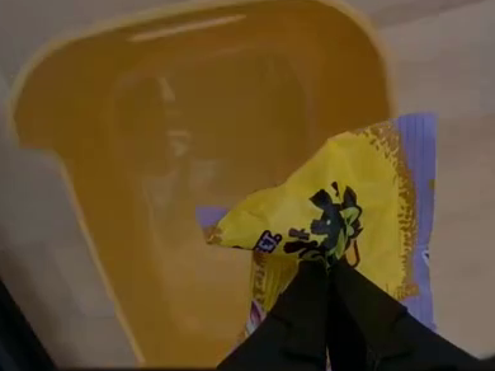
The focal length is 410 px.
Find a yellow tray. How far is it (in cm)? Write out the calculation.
Position in the image: (182, 103)
Endpoints: (86, 230), (383, 65)
Apparent size = sqrt((383 - 86)^2 + (230 - 65)^2) = 340 px
Actual size ≈ 14.7 cm
Distance from the camera = focal length * actual size / apparent size = 410 * 14.7 / 340 = 17.7 cm
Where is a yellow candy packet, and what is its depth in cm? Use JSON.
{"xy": [336, 215], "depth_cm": 9.8}
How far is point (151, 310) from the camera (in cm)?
20.2
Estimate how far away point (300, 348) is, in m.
0.062
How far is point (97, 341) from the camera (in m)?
0.203
